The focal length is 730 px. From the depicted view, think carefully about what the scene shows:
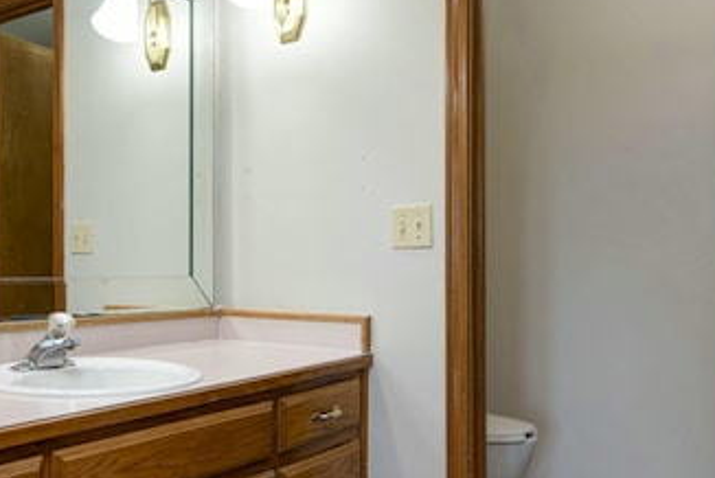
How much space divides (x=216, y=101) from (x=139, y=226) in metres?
0.51

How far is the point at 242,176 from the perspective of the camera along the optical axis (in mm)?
2269

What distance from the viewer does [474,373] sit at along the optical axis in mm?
1899

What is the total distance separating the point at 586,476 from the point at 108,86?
7.62ft

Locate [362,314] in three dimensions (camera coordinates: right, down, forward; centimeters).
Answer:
(1, 21, 204)

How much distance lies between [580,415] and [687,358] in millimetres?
452

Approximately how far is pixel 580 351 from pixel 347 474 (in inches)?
56.6

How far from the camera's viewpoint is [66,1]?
1858mm

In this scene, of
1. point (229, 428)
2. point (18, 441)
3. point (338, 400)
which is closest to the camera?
point (18, 441)

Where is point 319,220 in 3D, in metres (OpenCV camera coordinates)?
(-0.12, -0.05, 2.12)

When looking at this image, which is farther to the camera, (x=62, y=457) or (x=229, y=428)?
(x=229, y=428)

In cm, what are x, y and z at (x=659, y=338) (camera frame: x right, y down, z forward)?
(110, 37, 289)

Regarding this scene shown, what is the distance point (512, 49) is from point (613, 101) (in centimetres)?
48

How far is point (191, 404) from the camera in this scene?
1383 millimetres

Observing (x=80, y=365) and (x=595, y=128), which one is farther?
(x=595, y=128)

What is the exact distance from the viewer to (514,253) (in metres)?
3.20

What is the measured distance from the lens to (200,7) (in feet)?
7.50

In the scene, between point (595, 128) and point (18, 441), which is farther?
point (595, 128)

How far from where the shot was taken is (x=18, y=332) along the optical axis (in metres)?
1.65

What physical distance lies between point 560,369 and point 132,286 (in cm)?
182

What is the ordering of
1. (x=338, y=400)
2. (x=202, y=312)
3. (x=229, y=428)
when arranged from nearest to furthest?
(x=229, y=428)
(x=338, y=400)
(x=202, y=312)

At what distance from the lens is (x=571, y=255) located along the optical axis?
10.1ft

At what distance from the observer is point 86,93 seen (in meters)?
1.94
